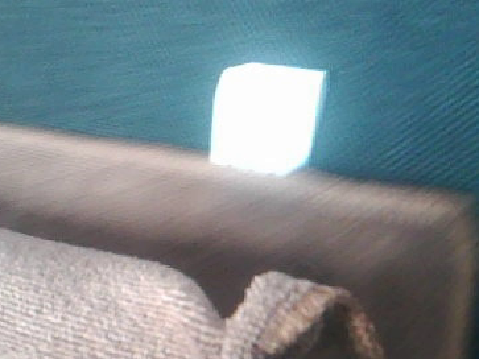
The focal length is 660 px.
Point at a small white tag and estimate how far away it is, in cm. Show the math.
Pixel: (265, 116)
Edge pixels: (258, 172), (273, 65)
Size in pixels = sqrt((273 - 258)**2 + (172 - 65)**2) = 108 px
Physical size ~ 2.5 cm
Distance from the camera = focal length * physical size / size in pixels = 660 * 2.5 / 108 = 15.3 cm
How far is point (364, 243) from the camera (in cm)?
14.3
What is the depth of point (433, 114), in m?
0.14
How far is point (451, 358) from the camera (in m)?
0.14
